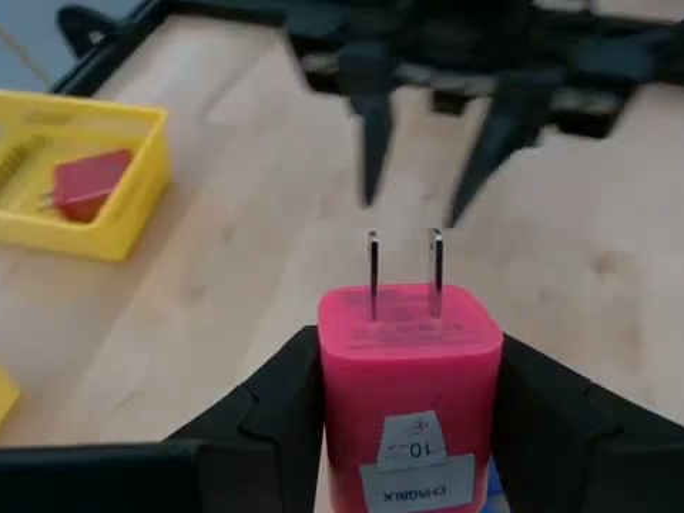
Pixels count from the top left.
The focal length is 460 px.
### Is it the case that the pink-red charger plug at <411, 385> is closer to the camera than point <180, 26>? Format: JSON
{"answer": true}

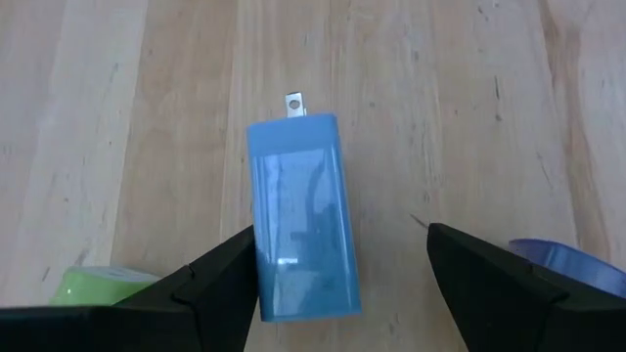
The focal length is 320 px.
### Is it the case that point <54, 72> is closer to the camera than point <558, 86>? Format: JSON
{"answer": false}

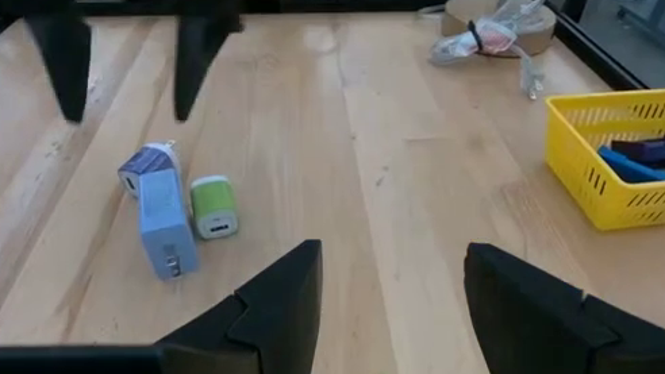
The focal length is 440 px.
### Is it the case that the light-blue box at <165, 228> is closer to the camera than point <599, 57>? Format: JSON
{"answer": true}

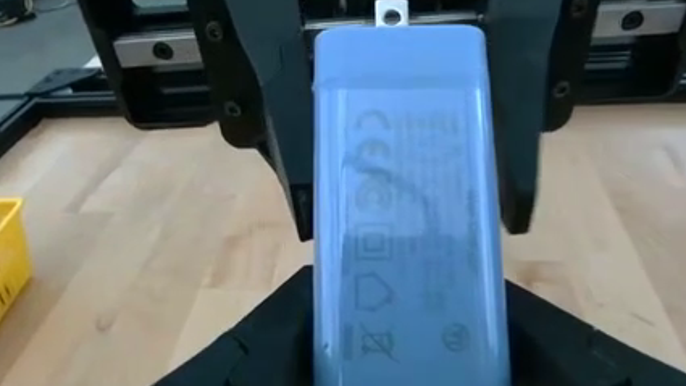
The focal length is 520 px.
### Is it the case that point <62, 168> is closer to the camera than the block at <407, 210>? Format: JSON
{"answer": false}

